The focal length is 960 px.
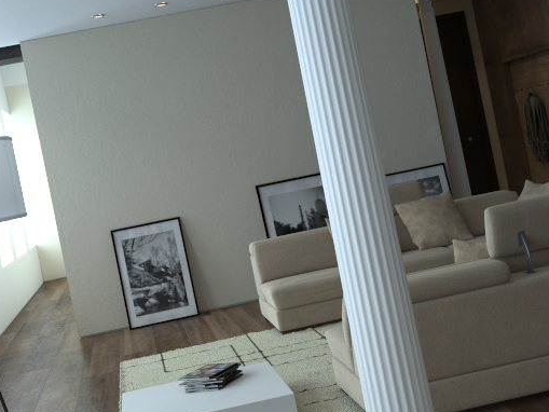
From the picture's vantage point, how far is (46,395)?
7.00 m

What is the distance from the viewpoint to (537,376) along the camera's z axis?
4.68m

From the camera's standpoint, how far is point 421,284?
4.59 m

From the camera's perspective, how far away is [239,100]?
962 cm

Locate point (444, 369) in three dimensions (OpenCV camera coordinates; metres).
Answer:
(0.80, 0.77, 4.61)

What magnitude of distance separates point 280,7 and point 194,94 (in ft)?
4.11

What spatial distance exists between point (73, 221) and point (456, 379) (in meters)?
5.59

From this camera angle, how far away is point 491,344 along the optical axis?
4644mm

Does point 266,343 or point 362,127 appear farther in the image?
point 266,343

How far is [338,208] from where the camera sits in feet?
8.49

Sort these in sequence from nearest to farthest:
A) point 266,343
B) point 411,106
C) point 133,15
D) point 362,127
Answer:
point 362,127 < point 266,343 < point 133,15 < point 411,106

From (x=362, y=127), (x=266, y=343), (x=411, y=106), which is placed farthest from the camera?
(x=411, y=106)

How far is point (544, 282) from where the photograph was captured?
4681 mm

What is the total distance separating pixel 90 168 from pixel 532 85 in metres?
5.78

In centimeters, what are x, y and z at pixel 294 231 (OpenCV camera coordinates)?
(20, 25, 963)

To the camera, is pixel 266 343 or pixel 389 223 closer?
pixel 389 223

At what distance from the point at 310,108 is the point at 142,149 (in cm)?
701

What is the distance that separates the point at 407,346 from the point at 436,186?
7.44 m

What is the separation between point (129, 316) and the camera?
933cm

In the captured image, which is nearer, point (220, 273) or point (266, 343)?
point (266, 343)

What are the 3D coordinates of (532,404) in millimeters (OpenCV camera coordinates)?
(1223, 946, 4681)

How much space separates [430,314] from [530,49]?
25.5 ft

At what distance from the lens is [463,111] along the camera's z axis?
43.1ft
